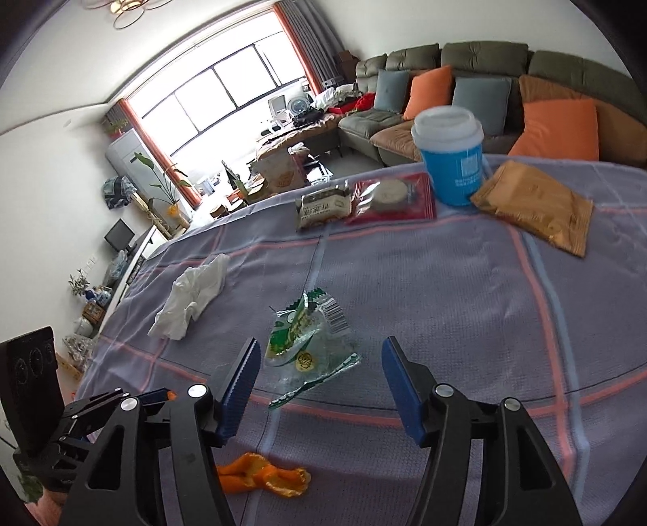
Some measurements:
how far is it the surface at 416,256 to the surface at 191,401
16.1 centimetres.
What's the distance to the surface at 428,136 from the camera position?
14.6 centimetres.
Where along the depth axis is the surface at 296,158, counting from the camera?
106.6 centimetres.
Which object, the surface at 416,256 or the surface at 413,76, has more distance to the camera?
The surface at 413,76.
How much is the distance from the surface at 413,76 to the surface at 377,139?
71.2 centimetres.
Is the surface at 377,139 less than 280 centimetres out from the lens? Yes or no?
Yes.
For this image, determine the depth of the surface at 191,401.
6.5 centimetres.
What's the camera depth reading for the surface at 457,353?
11.3 centimetres.
